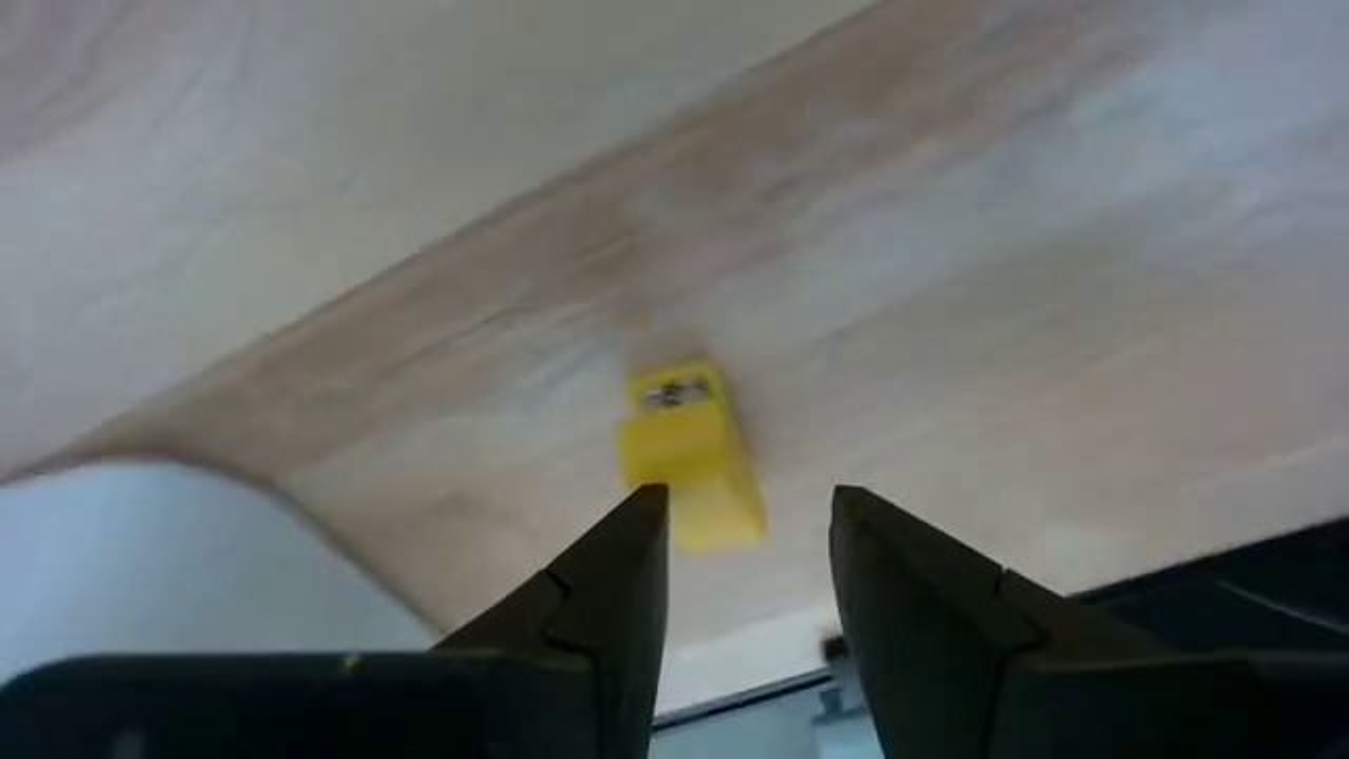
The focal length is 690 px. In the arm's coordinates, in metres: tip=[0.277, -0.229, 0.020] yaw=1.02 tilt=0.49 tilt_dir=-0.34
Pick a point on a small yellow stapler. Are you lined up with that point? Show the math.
Small yellow stapler: at (690, 450)
Where the gripper would land: (736, 471)
Gap right in the picture ~ -0.007 m
Gap up in the picture ~ 0.004 m
Picture right, in the arm's axes = (cos(yaw), sin(yaw)) = (cos(1.02), sin(1.02)) = (0.523, 0.852)
Picture up, in the arm's axes = (-sin(yaw), cos(yaw)) = (-0.852, 0.523)
Move = gap right * picture right + gap up * picture up = -0.007 * (0.523, 0.852) + 0.004 * (-0.852, 0.523) = (-0.007, -0.004) m
Goal = tip + move = (0.277, -0.229) + (-0.007, -0.004) = (0.270, -0.233) m
Distance to move = sqrt((-0.007)**2 + (-0.004)**2) = 0.008 m
Lined up (within 0.02 m)? 0.008 < 0.02, so yes
